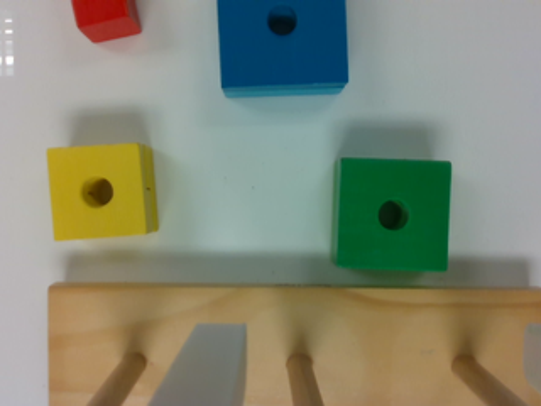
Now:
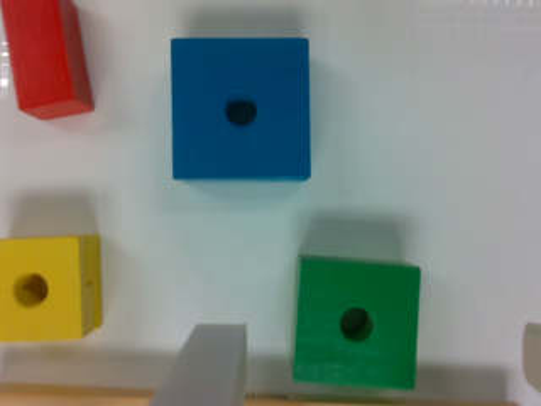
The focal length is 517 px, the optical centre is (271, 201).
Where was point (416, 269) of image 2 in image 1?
[448, 164]
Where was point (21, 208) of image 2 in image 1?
[79, 126]
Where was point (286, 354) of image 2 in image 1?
[326, 252]
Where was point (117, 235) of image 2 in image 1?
[168, 148]
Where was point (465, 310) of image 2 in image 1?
[490, 207]
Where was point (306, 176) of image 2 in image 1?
[344, 82]
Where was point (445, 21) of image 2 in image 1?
out of view
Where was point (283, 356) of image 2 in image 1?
[323, 254]
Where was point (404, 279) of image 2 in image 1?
[437, 173]
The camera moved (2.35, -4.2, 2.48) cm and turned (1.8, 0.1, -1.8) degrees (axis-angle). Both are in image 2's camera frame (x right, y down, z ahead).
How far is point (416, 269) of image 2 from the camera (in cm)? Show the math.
In image 1: (448, 164)
Lens distortion: small
Corrected for the turn = (448, 164) rotated by (-1.8, -0.1, 1.8) degrees = (448, 186)
Shift in y = 186 - 269 = -83 px
Pixels from centre = 186 - 201 = -15 px
Depth = (focal length * move down - pixels from centre * move ahead) / shift = (517 * (-4.2) - (-15) * 2.48) / (-83) = (-2171.4 - (-37.2)) / (-83) = -2134.2 / (-83) = 25.7 cm
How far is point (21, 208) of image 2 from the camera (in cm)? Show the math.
In image 1: (79, 126)
Lens distortion: small
Corrected for the turn = (79, 126) rotated by (-1.8, -0.1, 1.8) degrees = (81, 136)
Shift in y = 136 - 208 = -72 px
Pixels from centre = 136 - 201 = -65 px
Depth = (focal length * move down - pixels from centre * move ahead) / shift = (517 * (-4.2) - (-65) * 2.48) / (-72) = (-2171.4 - (-161.2)) / (-72) = -2010.2 / (-72) = 27.9 cm
